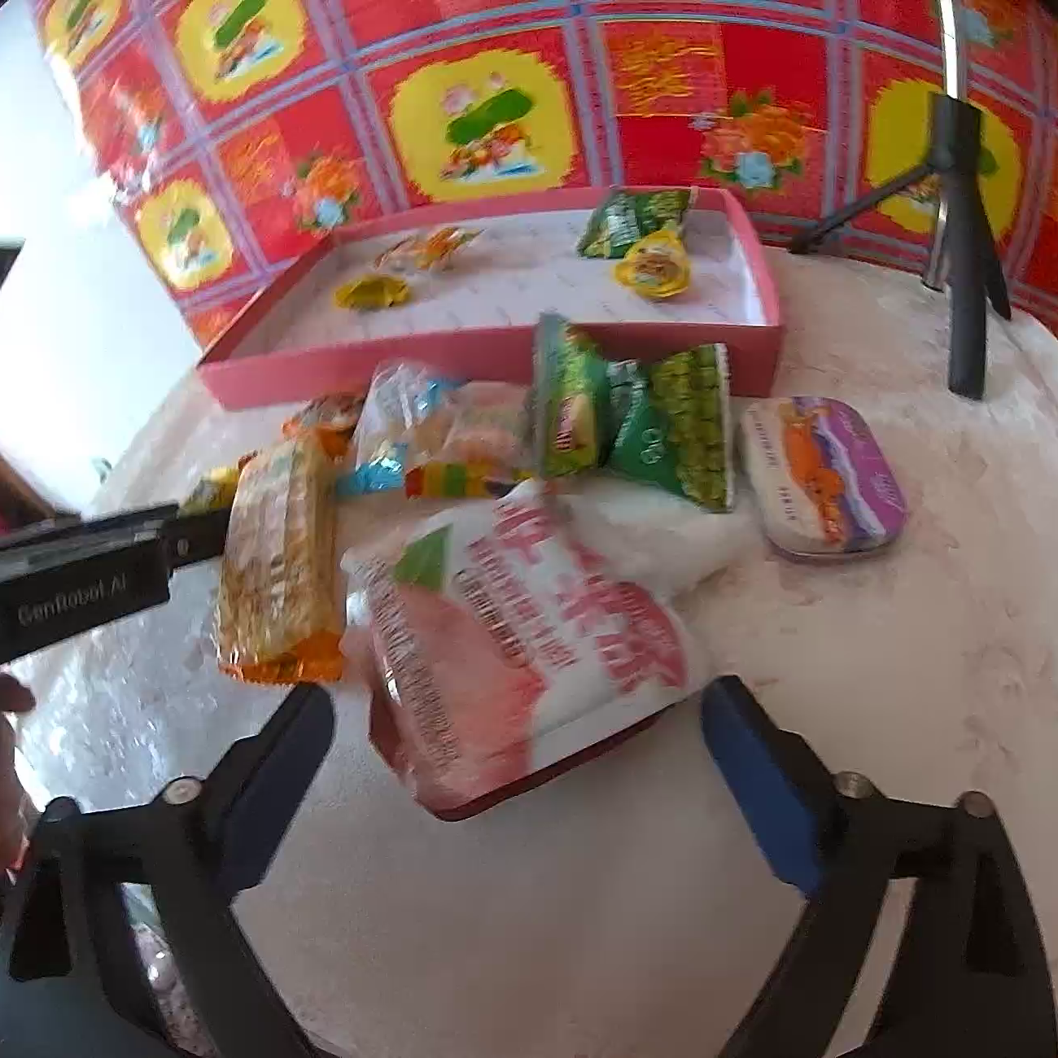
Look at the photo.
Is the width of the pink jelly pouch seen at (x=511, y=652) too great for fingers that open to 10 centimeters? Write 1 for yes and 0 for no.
0

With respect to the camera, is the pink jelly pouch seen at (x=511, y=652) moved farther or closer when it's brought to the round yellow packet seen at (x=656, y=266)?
Farther

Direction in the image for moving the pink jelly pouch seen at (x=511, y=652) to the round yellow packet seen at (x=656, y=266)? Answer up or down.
Up

